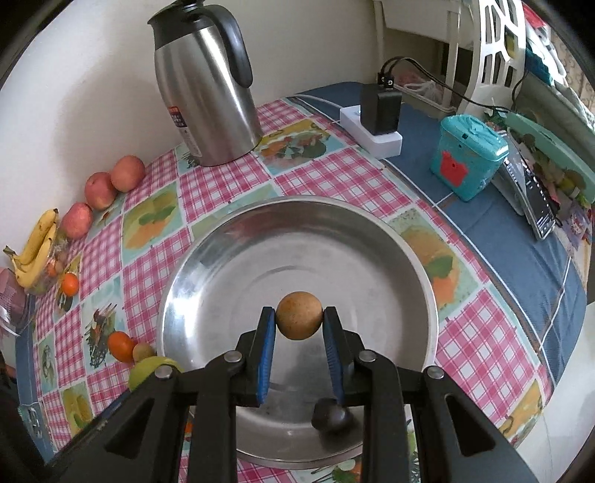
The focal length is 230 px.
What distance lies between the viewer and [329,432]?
0.431 ft

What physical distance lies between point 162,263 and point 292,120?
1.007 feet

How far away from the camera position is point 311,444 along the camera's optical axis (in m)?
0.12

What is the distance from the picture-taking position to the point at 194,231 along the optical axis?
0.839 feet

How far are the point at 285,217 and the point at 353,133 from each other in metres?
0.18

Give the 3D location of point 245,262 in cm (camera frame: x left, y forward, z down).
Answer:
(5.0, 22.1, 0.7)

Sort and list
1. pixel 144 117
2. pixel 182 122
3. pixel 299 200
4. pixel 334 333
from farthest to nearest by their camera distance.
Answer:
pixel 144 117, pixel 182 122, pixel 299 200, pixel 334 333

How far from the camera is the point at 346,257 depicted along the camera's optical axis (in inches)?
8.15

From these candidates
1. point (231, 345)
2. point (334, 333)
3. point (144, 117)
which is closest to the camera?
point (334, 333)

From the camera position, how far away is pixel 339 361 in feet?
0.26

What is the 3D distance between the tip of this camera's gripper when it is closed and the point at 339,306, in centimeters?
7.1

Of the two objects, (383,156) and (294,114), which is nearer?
(383,156)

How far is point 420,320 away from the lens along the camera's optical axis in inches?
5.87

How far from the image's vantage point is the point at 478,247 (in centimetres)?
19.1

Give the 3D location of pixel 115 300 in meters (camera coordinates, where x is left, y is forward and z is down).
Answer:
(0.240, 0.228, 0.059)

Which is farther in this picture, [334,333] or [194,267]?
[194,267]

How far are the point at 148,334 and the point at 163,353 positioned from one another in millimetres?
66

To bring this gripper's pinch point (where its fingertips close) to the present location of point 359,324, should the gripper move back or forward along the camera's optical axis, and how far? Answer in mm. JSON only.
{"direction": "forward", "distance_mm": 50}

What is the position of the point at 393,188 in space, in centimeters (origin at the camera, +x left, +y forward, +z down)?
(-11.4, 24.3, -7.9)

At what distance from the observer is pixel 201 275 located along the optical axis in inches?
8.20

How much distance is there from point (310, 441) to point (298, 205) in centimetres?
20.4

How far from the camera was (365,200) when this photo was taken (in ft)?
0.79

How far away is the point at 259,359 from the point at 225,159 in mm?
308

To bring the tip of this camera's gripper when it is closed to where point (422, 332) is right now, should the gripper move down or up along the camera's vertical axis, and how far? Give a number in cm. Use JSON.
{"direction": "down", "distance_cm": 2.0}

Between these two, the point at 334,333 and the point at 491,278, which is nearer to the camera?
the point at 334,333

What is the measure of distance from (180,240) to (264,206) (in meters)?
0.12

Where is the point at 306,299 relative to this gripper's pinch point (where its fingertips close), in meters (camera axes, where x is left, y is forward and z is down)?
(-0.004, -0.010, -0.013)
